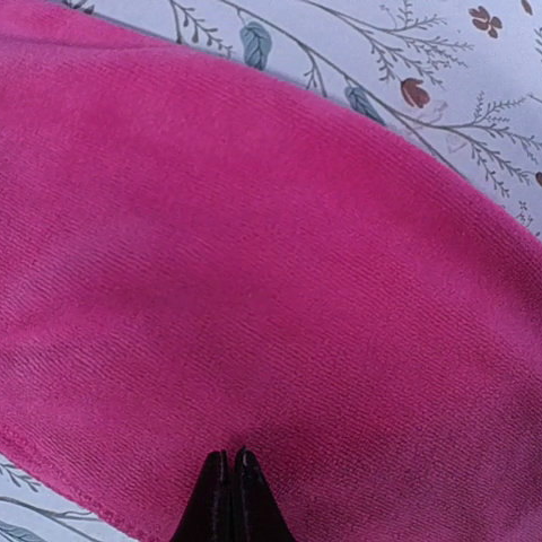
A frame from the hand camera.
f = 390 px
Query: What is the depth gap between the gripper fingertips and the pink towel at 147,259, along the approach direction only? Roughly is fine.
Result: 3 centimetres
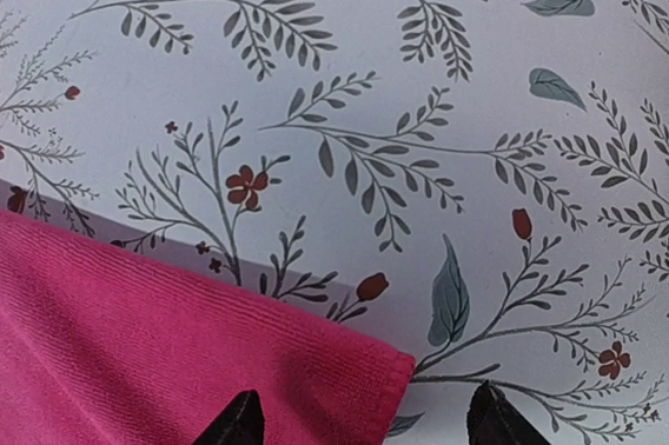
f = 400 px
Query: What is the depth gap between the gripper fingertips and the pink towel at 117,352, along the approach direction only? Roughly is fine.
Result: 1 centimetre
